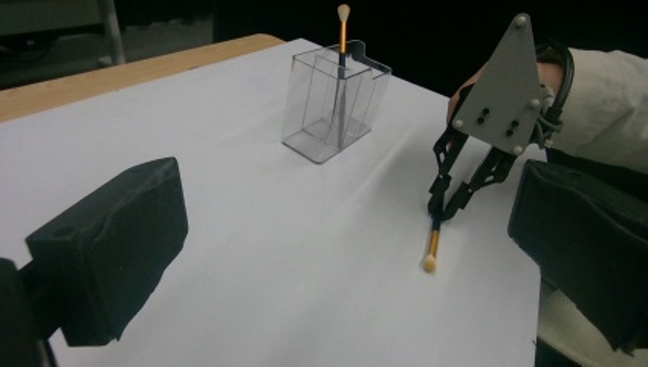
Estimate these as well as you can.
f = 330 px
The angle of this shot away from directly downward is 51 degrees.
